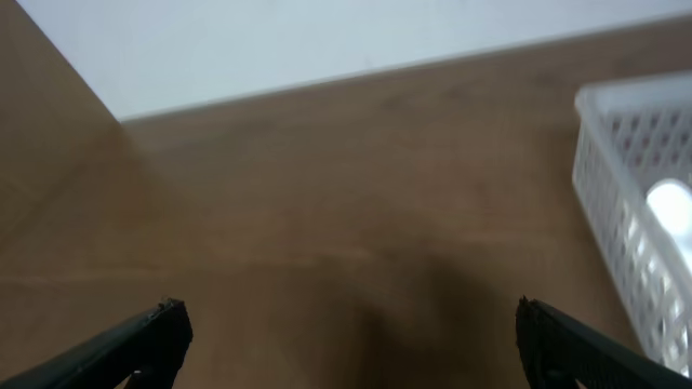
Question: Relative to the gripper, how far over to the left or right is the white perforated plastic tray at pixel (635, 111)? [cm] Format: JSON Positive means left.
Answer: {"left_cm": -22.5}

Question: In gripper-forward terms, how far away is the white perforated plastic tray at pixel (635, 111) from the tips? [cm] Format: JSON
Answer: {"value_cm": 20.4}

